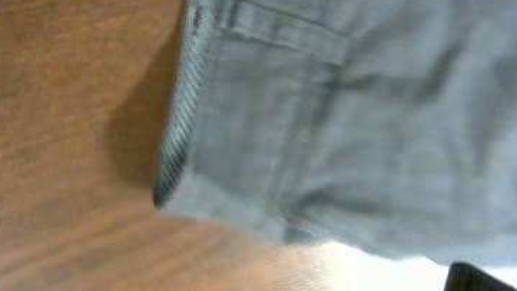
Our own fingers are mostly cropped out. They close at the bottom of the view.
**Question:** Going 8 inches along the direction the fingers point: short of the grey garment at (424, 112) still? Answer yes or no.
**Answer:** No.

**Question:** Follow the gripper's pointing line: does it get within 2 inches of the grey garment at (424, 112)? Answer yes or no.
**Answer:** No.

